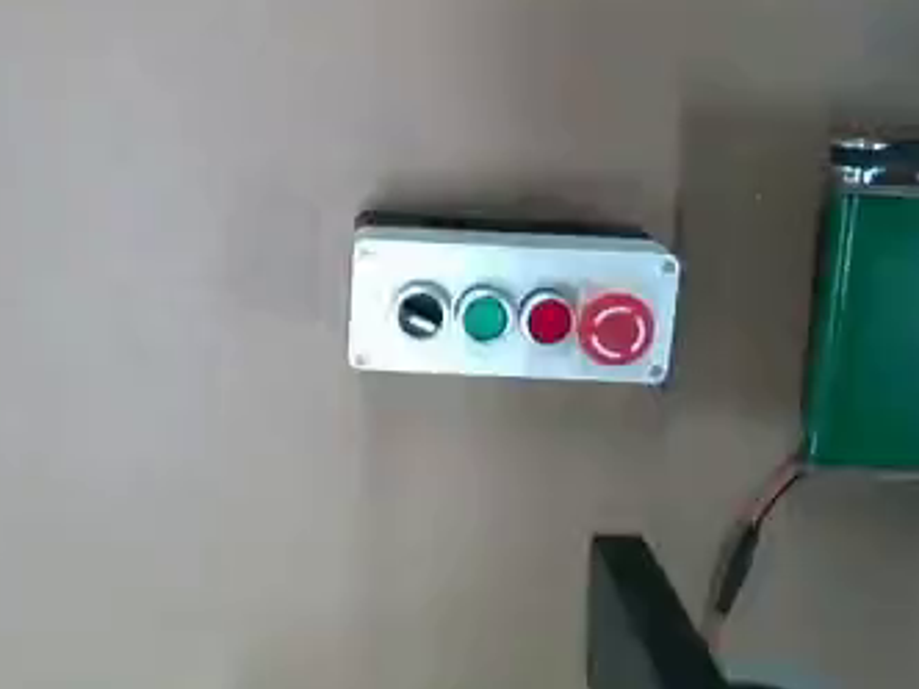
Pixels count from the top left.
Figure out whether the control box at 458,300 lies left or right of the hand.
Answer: Hmm, right.
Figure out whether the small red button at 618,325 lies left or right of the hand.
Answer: Hmm, right.
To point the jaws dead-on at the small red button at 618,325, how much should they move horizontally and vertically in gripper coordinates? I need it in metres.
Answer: It's 0.145 metres right and 0.061 metres down.
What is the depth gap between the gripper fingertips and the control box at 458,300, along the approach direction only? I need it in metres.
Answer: 0.401 metres from the fingertips.
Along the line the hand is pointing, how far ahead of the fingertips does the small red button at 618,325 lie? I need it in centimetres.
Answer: Around 38.9 centimetres to go.
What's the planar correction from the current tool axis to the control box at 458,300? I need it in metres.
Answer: You'd move 0.064 metres right and 0.050 metres down.
